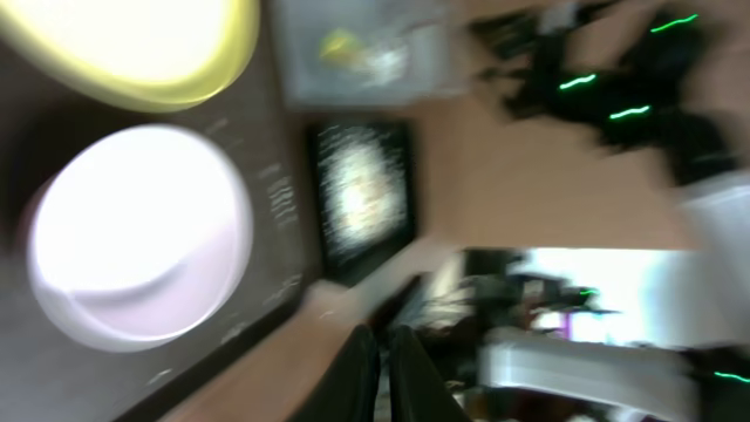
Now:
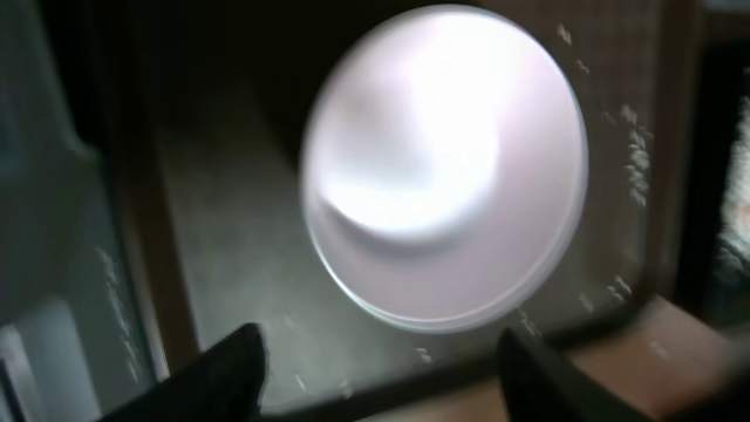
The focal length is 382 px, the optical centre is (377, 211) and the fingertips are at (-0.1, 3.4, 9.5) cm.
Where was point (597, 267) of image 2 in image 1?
[273, 274]
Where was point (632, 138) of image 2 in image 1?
[278, 182]
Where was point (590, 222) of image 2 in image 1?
[262, 242]
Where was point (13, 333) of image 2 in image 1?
out of view
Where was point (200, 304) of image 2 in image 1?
out of view
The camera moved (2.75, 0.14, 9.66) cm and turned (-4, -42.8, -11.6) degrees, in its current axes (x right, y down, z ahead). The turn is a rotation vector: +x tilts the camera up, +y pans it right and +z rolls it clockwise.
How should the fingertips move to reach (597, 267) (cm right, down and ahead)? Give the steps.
In image 1: (273, 274)
Lens distortion: small, but the parallax is too slight for a reliable depth
Depth ~ 24.2 cm
Right of the camera = (x - centre x) * depth / focal length = (597 - 377) * 24.2 / 382 = 13.9 cm
Down from the camera = (y - centre y) * depth / focal length = (267 - 211) * 24.2 / 382 = 3.5 cm
From the fingertips = (right, down, depth) - fingertips = (13.9, 3.5, 24.2) - (-0.1, 3.4, 9.5) = (14.0, 0.1, 14.7) cm
If I closed now, would that point be between the fingertips? no
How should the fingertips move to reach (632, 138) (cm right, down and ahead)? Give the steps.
In image 1: (278, 182)
Lens distortion: small, but the parallax is too slight for a reliable depth
Depth ~ 22.8 cm
Right of the camera ~ 15.4 cm
Down from the camera ~ -4.4 cm
From the fingertips = (right, down, depth) - fingertips = (15.4, -4.4, 22.8) - (-0.1, 3.4, 9.5) = (15.5, -7.8, 13.3) cm
If I closed now, would that point be between the fingertips? no
